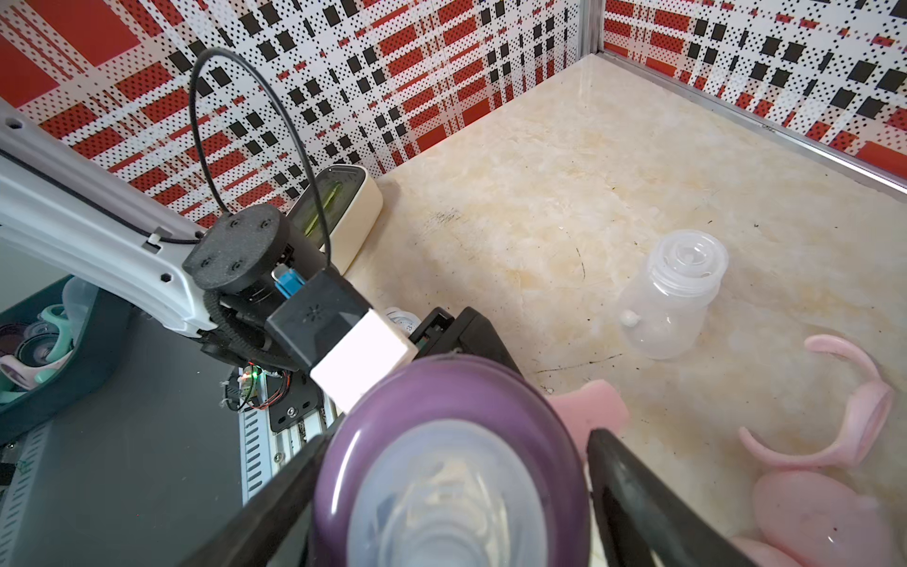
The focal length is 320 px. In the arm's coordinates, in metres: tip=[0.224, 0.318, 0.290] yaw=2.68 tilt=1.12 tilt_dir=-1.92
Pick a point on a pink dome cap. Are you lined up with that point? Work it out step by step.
Pink dome cap: at (825, 515)
Spot straight below the gripper: (458, 460)
Error right in the image ~ 0.221 m
Error up in the image ~ -0.005 m
Image right, in the arm's axes = (cos(yaw), sin(yaw)) = (cos(2.68), sin(2.68)) = (-0.895, 0.445)
Image up, in the arm's axes = (-sin(yaw), cos(yaw)) = (-0.445, -0.895)
Move = error right * image right + error up * image up = 0.221 * (-0.895, 0.445) + (-0.005) * (-0.445, -0.895) = (-0.196, 0.103) m
New position = tip + move = (0.224, 0.318) + (-0.196, 0.103) = (0.028, 0.421) m
Length of the move = sqrt((-0.196)**2 + 0.103**2) = 0.221 m
Lined up (within 0.02 m)? 0.221 >= 0.02, so no
